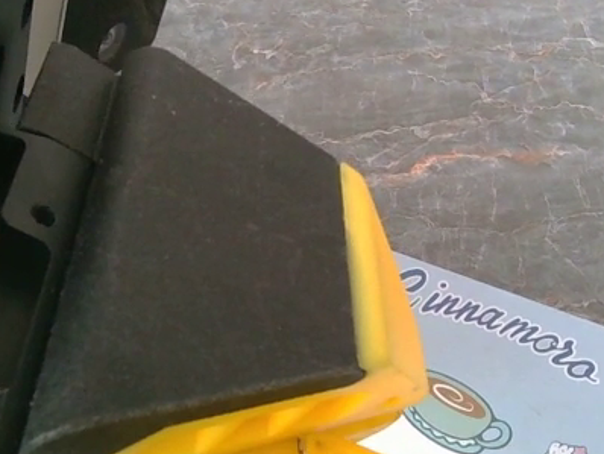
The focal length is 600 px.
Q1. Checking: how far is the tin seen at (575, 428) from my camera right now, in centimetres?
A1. 19.2

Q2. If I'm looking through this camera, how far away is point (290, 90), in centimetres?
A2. 42.4

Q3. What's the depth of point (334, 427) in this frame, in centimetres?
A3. 8.2

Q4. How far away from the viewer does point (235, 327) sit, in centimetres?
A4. 6.6

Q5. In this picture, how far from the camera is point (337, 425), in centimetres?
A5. 8.1

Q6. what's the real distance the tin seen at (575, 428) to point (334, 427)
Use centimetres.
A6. 14.5

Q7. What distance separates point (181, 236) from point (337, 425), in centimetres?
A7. 3.4

